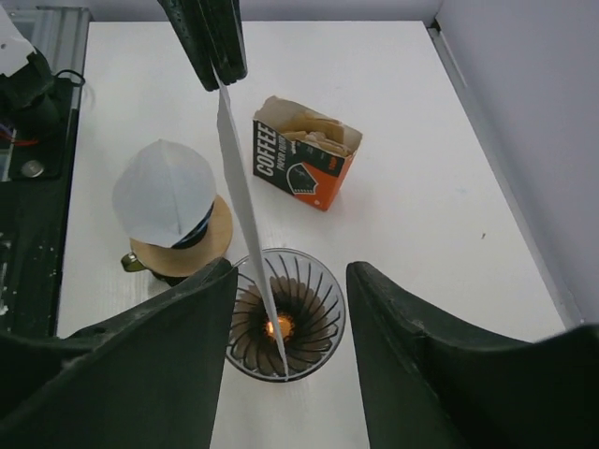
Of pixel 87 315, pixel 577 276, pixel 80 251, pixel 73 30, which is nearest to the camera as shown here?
pixel 87 315

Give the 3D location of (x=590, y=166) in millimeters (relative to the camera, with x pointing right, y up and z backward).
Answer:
(418, 79, -518)

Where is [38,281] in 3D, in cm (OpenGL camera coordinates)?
(-33.9, -7.8, -47.8)

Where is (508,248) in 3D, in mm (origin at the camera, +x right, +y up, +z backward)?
(341, -43, -588)

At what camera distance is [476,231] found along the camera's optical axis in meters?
0.594

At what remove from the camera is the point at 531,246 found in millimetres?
597

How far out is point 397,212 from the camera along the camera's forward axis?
59.1 centimetres

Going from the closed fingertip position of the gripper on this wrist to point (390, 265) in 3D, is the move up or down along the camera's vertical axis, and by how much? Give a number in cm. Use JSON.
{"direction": "down", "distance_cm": 4.6}

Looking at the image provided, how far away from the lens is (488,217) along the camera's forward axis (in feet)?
1.998

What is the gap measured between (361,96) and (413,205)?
24.1 cm

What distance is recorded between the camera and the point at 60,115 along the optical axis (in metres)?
0.584

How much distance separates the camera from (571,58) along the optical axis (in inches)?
20.95

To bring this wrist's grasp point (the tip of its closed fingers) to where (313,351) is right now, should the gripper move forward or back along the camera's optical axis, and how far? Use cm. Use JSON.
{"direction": "forward", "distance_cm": 16.1}

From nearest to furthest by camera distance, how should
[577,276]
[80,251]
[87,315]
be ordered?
1. [87,315]
2. [80,251]
3. [577,276]

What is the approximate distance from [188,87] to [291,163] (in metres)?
0.281

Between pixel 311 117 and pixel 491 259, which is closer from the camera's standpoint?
pixel 311 117

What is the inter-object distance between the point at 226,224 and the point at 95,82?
409mm

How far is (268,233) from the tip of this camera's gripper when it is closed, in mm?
401

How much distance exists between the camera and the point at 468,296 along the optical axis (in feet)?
1.779

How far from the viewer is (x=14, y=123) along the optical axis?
0.526 metres

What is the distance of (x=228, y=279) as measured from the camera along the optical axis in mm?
116

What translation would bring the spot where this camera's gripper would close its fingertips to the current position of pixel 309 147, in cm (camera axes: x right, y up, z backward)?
(1.8, 11.4, -32.1)

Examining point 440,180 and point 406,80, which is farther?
point 406,80

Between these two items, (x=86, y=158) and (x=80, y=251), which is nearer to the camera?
(x=80, y=251)

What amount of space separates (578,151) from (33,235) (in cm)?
78.9

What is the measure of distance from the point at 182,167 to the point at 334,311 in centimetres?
20.6

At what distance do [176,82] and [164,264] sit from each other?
39.0 cm
